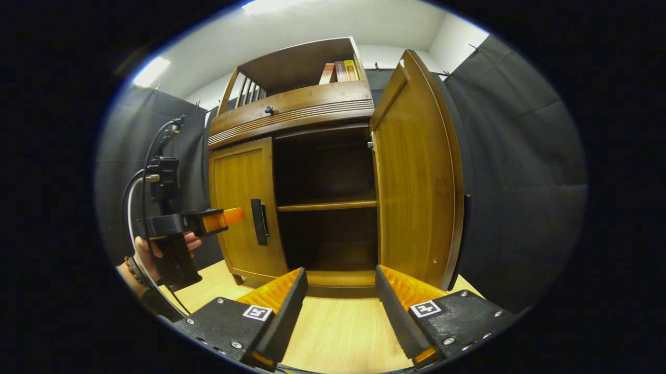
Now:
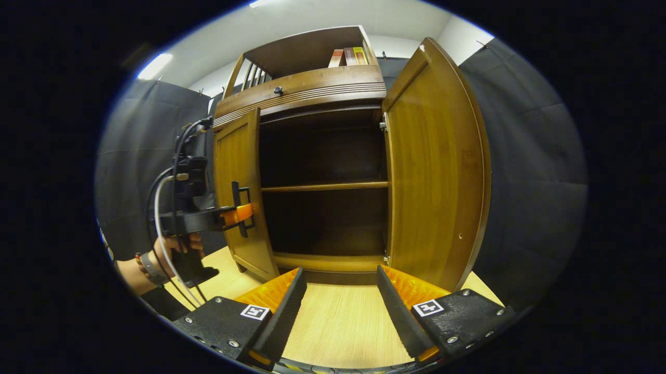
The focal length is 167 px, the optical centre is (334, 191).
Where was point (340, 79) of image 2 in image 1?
[330, 97]
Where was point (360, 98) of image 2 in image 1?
[349, 117]
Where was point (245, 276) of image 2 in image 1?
[243, 287]
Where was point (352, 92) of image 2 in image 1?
[341, 110]
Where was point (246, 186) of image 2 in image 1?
moved
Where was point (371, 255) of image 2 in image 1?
[365, 270]
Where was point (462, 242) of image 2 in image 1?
[437, 262]
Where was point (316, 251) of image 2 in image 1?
[311, 265]
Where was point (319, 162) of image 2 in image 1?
[313, 178]
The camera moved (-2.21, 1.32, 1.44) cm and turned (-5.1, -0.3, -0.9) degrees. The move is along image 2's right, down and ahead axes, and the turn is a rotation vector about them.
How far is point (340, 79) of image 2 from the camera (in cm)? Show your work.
Match in image 1: (330, 97)
Lens distortion: too large to triangulate
Depth ≈ 36.3 cm
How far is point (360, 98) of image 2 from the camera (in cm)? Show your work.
Match in image 1: (349, 117)
Lens distortion: too large to triangulate
Depth ≈ 36.2 cm
